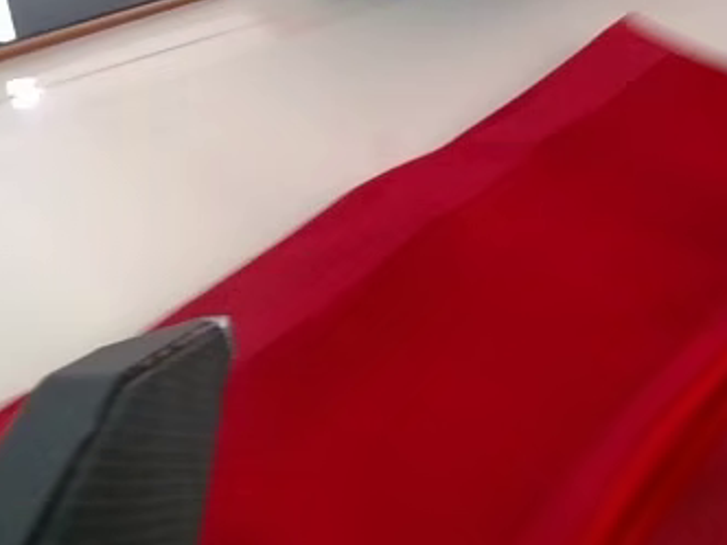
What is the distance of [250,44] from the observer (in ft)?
1.31

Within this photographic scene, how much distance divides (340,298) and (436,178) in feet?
0.25

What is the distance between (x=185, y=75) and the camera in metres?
0.38

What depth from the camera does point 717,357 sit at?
23.8 cm

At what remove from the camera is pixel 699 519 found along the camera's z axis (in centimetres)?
20.2

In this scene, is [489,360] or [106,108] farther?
[106,108]

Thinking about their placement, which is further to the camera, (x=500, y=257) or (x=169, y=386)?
(x=500, y=257)

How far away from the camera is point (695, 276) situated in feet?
0.88

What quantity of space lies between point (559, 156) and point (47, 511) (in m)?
0.29

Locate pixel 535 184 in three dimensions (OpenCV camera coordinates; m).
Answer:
(0.063, -0.032, 0.310)

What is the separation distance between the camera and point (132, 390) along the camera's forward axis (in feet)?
0.25

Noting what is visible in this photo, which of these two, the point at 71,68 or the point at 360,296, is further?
the point at 71,68

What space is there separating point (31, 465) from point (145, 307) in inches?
7.81

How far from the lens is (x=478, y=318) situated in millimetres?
253

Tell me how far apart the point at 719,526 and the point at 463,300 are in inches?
3.80

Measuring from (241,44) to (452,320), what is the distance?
0.676 feet

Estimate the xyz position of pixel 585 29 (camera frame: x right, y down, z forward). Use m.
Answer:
(0.113, -0.123, 0.424)

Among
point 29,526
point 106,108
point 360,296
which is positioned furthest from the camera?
point 106,108

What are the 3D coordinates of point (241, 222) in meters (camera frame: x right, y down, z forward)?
(-0.040, -0.017, 0.295)

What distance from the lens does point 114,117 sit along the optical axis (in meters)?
0.35

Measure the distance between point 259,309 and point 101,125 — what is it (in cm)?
13.2

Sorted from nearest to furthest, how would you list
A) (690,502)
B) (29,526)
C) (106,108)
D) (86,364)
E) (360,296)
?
(29,526), (86,364), (690,502), (360,296), (106,108)

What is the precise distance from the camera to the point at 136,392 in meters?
0.08
